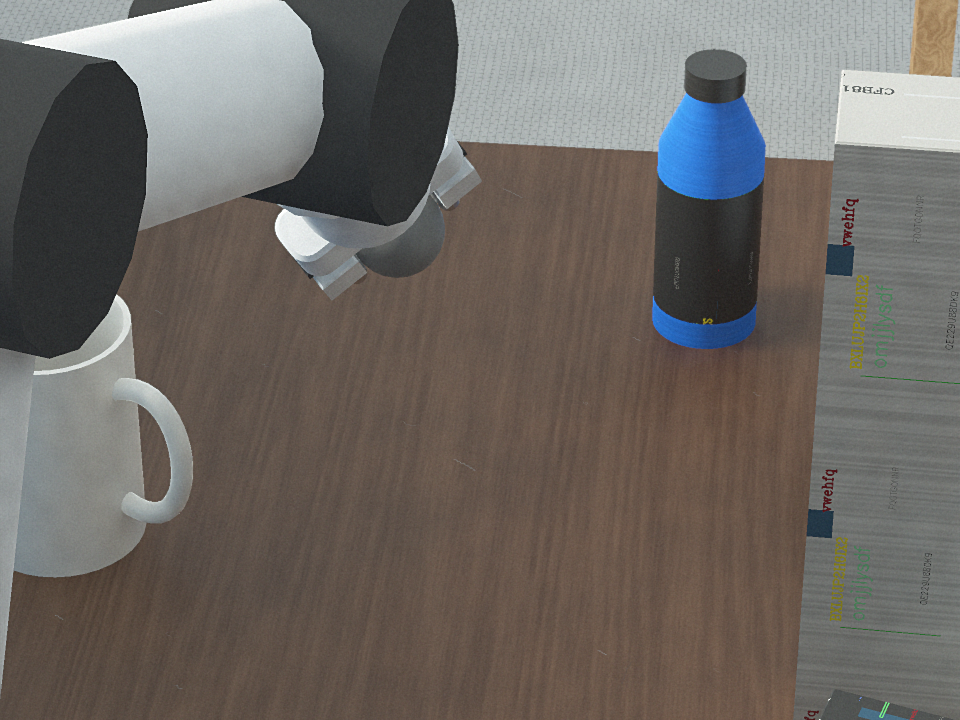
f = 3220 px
1. From the viewpoint of this shot, is the surface at x=735, y=364 under 300 cm away? Return a boolean.
true
2. If I'm looking through this camera, how far away is the bottle at pixel x=709, y=208? Use centimetres.
158 cm
3. how far away is the mug at pixel x=93, y=457 from the camera in this shot
Use centimetres.
145 cm
4. Which object, the surface at x=94, y=208 or the surface at x=53, y=491, has more distance to the camera?
the surface at x=53, y=491
